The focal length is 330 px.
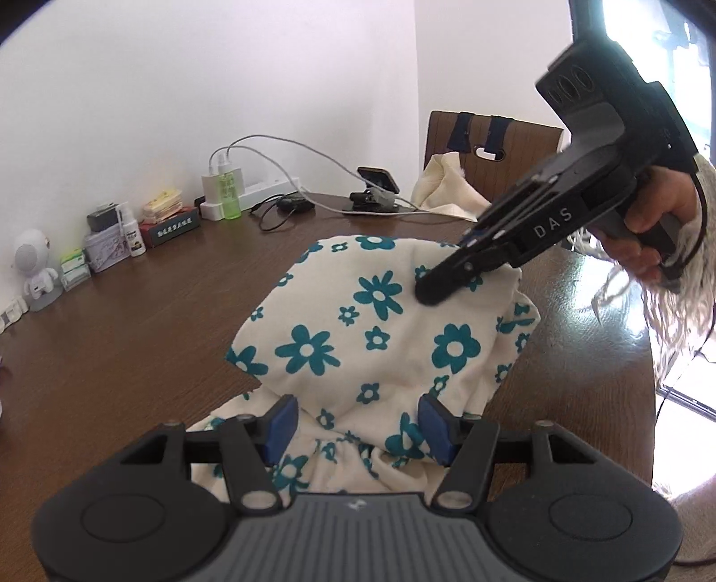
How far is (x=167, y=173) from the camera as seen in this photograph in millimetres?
538

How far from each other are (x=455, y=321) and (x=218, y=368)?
18.1 centimetres

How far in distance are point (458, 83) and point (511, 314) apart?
1.17 m

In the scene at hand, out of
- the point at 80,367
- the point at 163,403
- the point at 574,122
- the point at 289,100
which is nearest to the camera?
the point at 574,122

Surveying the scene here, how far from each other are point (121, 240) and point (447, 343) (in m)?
0.55

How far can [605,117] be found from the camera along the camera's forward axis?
115mm

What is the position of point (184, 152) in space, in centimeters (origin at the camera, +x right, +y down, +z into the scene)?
(-35.4, -35.0, 54.6)

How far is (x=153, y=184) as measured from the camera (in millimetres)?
524

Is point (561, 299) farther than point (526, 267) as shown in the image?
No

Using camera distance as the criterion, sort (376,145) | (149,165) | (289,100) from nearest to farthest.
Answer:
(149,165) < (289,100) < (376,145)

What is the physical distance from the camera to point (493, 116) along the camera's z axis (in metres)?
0.72

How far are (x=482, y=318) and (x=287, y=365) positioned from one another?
0.365ft

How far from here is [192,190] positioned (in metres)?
0.60

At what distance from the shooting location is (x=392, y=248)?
19.6 cm

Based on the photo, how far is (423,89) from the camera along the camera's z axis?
1.01 m

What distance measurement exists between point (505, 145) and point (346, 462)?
87.3 cm

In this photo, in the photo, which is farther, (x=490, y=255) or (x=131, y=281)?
(x=131, y=281)

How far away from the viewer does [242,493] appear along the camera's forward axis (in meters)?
0.06

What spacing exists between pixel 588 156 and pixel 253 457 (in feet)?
0.63

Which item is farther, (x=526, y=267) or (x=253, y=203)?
(x=253, y=203)

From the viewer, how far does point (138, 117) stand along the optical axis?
0.43 m

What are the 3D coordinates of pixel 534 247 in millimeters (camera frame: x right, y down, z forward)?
(84, -36, 140)

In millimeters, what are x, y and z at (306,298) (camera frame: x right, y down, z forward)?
(-29, -14, 184)
